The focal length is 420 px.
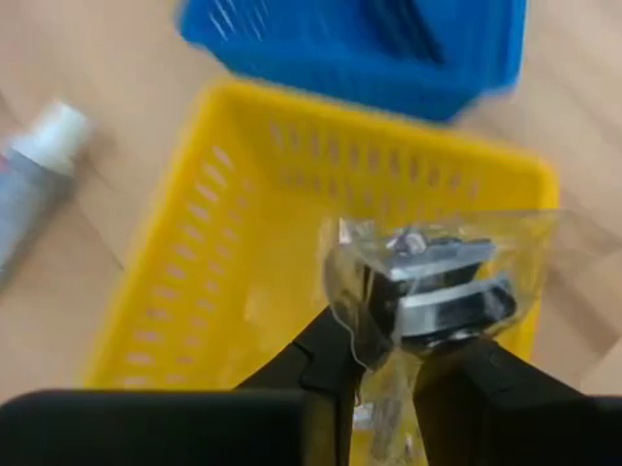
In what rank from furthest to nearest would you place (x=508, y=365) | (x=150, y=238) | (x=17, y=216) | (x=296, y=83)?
1. (x=17, y=216)
2. (x=296, y=83)
3. (x=150, y=238)
4. (x=508, y=365)

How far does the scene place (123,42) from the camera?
219 millimetres

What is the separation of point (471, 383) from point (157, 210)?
101mm

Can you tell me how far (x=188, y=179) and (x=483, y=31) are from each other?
13.0 centimetres

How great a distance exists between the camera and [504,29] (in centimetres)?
14.0

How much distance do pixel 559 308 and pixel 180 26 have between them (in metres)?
0.179

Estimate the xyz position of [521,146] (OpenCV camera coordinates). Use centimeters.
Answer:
(9.7, -4.0, 18.6)

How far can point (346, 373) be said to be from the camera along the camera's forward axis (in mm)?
69

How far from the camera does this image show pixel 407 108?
153 mm

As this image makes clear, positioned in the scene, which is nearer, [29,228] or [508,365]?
[508,365]

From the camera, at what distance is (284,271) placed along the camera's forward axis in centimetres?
17.7

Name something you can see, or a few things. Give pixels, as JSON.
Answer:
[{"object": "clear-wrapped toiletry", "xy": [437, 280]}, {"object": "wrapper", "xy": [372, 317]}]

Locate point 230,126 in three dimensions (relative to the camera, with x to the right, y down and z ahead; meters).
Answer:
(-0.027, -0.036, 0.146)

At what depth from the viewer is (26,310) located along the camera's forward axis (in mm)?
186

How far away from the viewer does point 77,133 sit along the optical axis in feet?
0.626

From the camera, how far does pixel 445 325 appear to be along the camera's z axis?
0.061 metres

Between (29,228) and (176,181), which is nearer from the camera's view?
(176,181)

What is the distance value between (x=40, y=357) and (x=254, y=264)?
0.094 m
